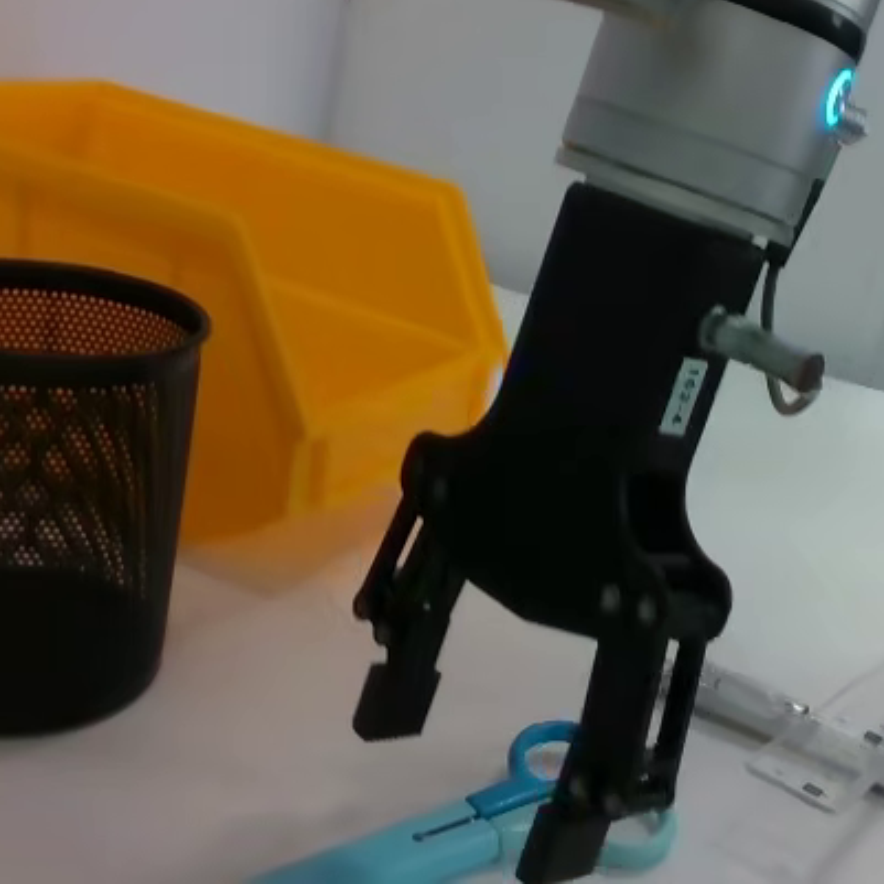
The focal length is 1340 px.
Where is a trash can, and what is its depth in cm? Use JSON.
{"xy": [67, 364], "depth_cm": 31.5}
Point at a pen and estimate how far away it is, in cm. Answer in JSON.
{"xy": [735, 702], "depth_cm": 41.7}
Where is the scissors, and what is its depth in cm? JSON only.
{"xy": [475, 834], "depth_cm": 33.1}
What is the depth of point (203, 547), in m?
0.460
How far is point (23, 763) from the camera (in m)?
0.335
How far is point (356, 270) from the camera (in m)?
0.543
